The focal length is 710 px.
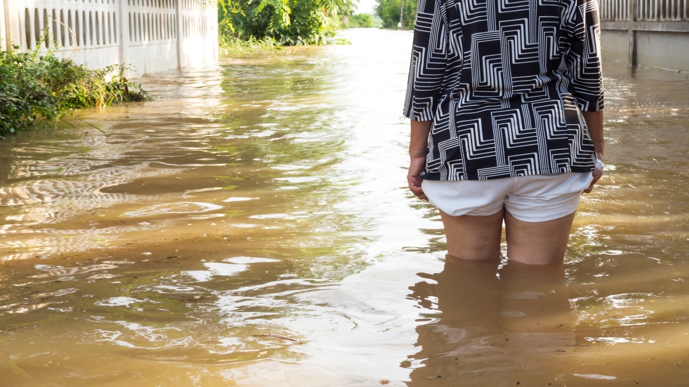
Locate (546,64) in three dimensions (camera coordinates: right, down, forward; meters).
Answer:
(0.73, -0.47, 2.57)

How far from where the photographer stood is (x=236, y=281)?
330cm

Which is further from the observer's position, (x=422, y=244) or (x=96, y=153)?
(x=96, y=153)

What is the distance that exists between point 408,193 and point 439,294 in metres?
2.02

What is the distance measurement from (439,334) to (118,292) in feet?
4.73

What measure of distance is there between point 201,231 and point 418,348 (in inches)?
76.3

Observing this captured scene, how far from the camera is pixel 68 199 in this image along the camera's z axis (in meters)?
4.87

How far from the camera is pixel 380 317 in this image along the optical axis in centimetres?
288

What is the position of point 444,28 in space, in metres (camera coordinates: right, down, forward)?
(0.37, -0.61, 2.61)

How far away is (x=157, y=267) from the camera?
3.49 meters

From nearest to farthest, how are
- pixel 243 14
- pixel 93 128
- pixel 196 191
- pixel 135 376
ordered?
pixel 135 376 → pixel 196 191 → pixel 93 128 → pixel 243 14

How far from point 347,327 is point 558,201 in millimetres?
939

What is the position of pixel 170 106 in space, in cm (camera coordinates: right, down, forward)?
(-248, -125, 1012)

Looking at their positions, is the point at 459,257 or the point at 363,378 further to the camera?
the point at 459,257

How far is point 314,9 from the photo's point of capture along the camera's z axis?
3256cm

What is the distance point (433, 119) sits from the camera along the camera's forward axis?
2727mm

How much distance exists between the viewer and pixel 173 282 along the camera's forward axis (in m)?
3.29

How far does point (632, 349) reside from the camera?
249cm

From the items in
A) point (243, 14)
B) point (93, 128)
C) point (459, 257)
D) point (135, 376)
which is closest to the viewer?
point (135, 376)

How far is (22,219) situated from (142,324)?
6.63ft

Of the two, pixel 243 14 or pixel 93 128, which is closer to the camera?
pixel 93 128

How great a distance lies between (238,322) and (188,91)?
9.87m

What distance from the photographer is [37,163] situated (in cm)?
603
